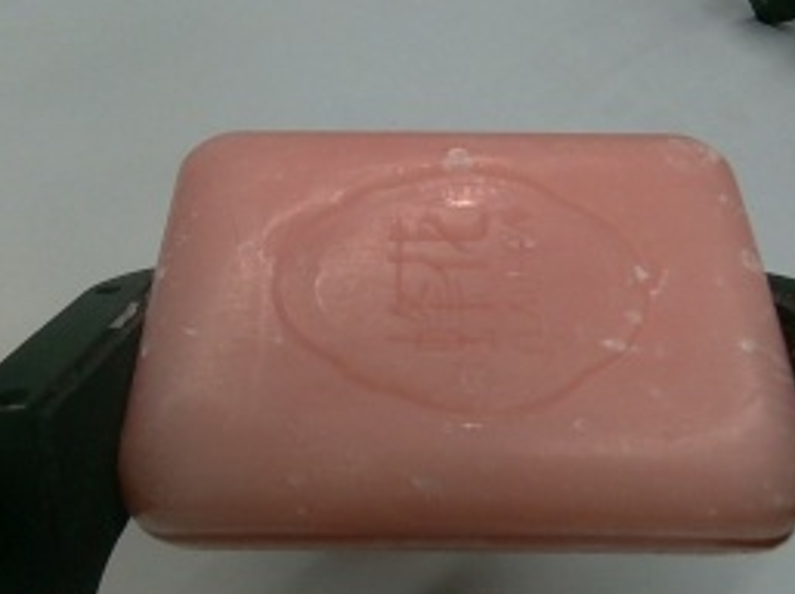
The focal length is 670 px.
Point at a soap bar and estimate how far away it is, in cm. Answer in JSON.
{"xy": [462, 363], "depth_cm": 6.7}
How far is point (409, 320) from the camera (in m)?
0.069
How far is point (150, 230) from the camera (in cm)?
17.9
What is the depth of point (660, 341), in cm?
6.8
